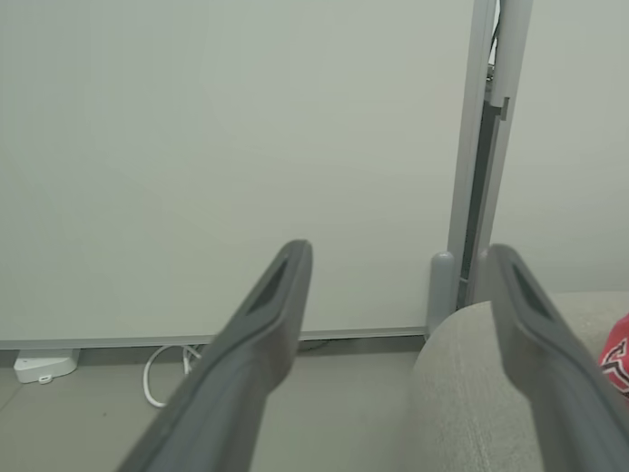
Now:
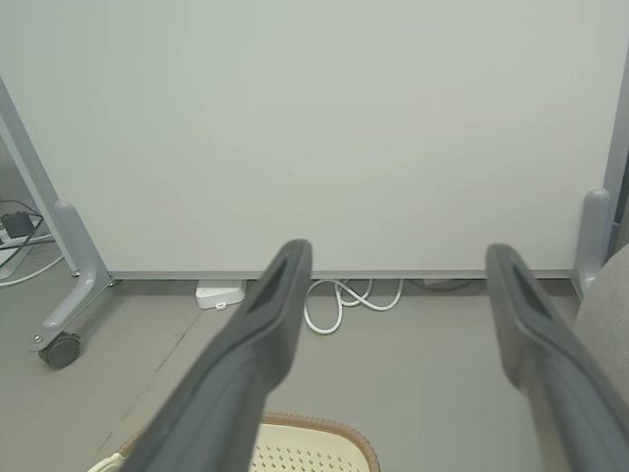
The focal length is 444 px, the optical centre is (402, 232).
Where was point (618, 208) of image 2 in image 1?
[463, 268]
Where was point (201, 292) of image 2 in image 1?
[20, 364]
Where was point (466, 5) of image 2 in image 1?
[308, 78]
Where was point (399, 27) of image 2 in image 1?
[241, 94]
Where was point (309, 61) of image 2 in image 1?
[143, 120]
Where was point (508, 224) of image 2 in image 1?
[362, 285]
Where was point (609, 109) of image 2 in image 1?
[448, 180]
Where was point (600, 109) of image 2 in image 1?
[440, 180]
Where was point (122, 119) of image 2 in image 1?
out of view
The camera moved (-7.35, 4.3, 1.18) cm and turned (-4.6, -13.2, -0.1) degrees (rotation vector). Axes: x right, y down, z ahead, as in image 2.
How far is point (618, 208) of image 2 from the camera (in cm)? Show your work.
Same point in image 1: (463, 268)
Lens distortion: small
Without the rotation = (463, 268) rotated by (4.6, 13.2, 0.1) degrees = (572, 233)
Shift in x = 572 − 618 = -46 px
Pixels from centre = 572 − 402 = 170 px
Depth = (focal length × move right − pixels from centre × move ahead) ÷ shift = (444 × (-7.35) − 170 × 1.18) ÷ (-46) = (-3263.4 − 200.6) ÷ (-46) = -3464 ÷ (-46) = 75.3 cm
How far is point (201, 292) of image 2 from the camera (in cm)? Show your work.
Same point in image 1: (20, 364)
Lens distortion: too large to triangulate
Estimated depth ≈ 89.2 cm
